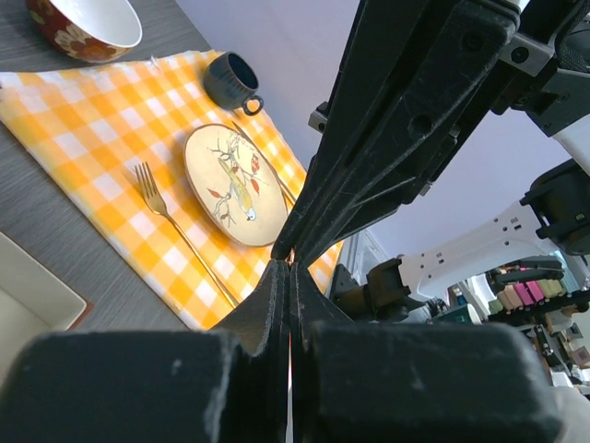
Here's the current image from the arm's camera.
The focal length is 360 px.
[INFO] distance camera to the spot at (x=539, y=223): 0.424 m
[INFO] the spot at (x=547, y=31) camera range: 0.150 m
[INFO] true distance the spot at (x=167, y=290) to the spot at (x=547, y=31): 0.363 m
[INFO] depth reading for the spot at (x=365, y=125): 0.150 m
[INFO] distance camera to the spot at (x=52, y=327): 0.279 m
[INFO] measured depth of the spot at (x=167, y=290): 0.377 m
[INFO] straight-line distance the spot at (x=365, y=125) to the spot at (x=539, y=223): 0.380 m
